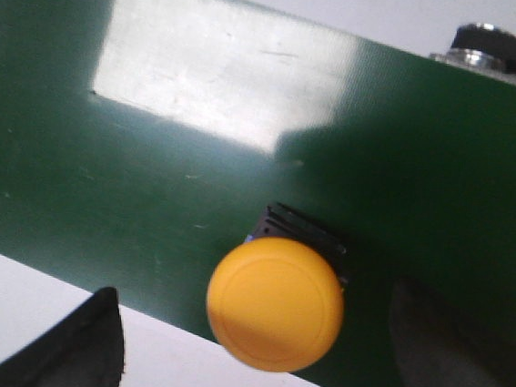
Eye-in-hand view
Is the width of the yellow button near 274,299 above 0.08 metres? (Y/N)

N

How far does the camera sit from the yellow button near 274,299 in meters?

~0.127 metres

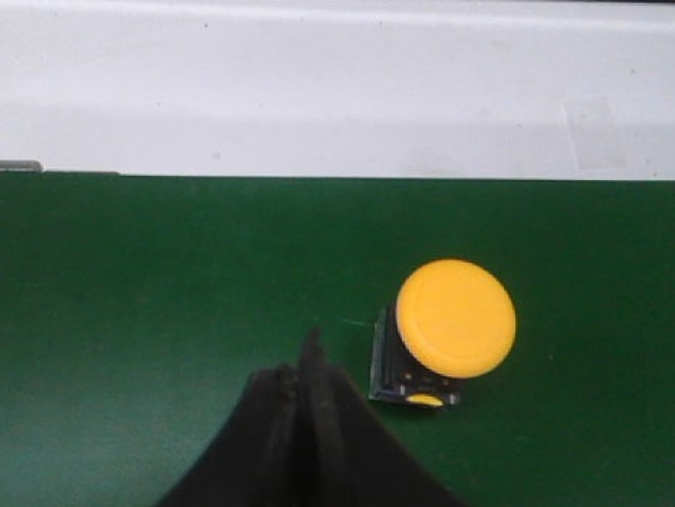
How far does the camera sit from the yellow button near 455,313 in meters?

~0.244 metres

